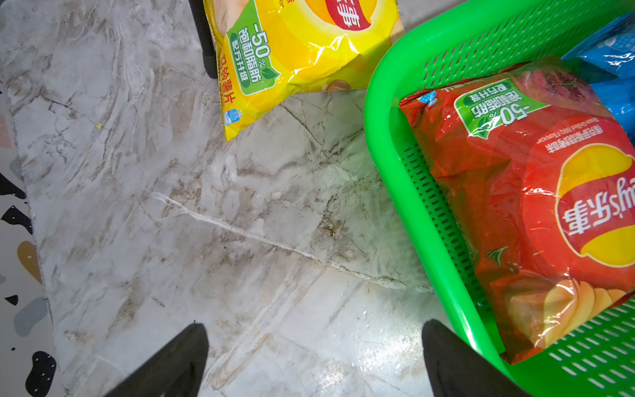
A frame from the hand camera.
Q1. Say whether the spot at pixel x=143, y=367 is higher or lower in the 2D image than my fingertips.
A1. lower

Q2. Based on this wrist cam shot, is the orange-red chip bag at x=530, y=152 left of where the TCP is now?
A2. no

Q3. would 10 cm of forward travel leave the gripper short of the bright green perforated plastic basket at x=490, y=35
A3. yes

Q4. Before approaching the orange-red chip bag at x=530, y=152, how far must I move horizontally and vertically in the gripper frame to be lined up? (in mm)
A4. right by 147 mm, then up by 51 mm

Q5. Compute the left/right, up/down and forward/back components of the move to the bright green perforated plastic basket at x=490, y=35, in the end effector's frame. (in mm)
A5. right by 131 mm, then up by 120 mm, then forward by 139 mm

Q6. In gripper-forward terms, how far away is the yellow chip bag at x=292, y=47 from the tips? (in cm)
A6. 15.3 cm

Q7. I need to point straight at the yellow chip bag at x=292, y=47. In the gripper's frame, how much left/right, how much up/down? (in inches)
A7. left by 0.7 in, then up by 4.5 in

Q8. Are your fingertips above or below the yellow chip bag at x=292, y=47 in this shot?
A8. below

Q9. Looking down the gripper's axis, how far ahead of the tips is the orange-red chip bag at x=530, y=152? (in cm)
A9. 8.8 cm

